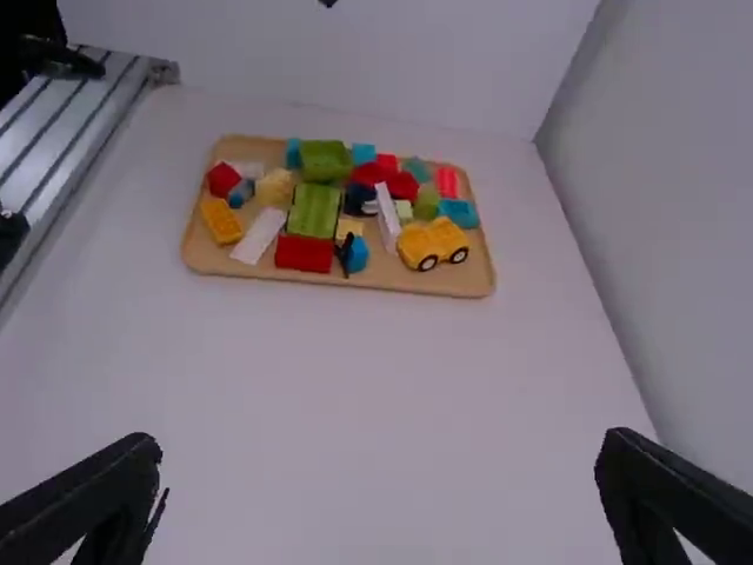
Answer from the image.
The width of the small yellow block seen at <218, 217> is 34 mm.
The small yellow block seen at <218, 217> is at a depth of 541 mm.
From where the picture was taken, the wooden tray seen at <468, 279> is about 582 mm away.
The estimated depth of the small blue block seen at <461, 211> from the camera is 637 mm.
